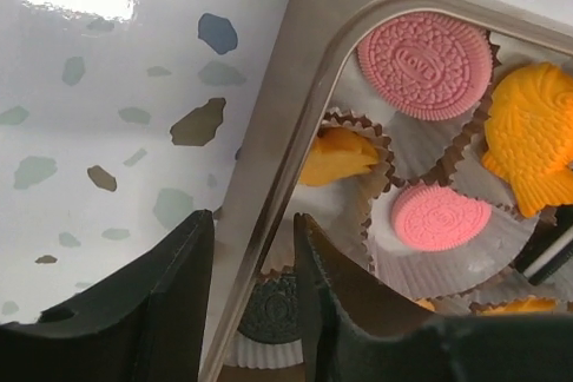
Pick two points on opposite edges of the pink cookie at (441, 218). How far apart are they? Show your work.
Physical size ≈ 4.4 cm
Opposite edges: (392, 218), (489, 218)
Size in the image = 489 − 392 = 97 px
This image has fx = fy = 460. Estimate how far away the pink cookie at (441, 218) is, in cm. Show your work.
Distance = focal length × physical size ÷ size in the image = 460 × 4.4 ÷ 97 = 20.9 cm
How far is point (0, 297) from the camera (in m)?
0.208
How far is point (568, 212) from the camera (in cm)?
20.0
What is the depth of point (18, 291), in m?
0.207
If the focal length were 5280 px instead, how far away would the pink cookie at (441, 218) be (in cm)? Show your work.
Distance = focal length × physical size ÷ size in the image = 5280 × 4.4 ÷ 97 = 239.5 cm
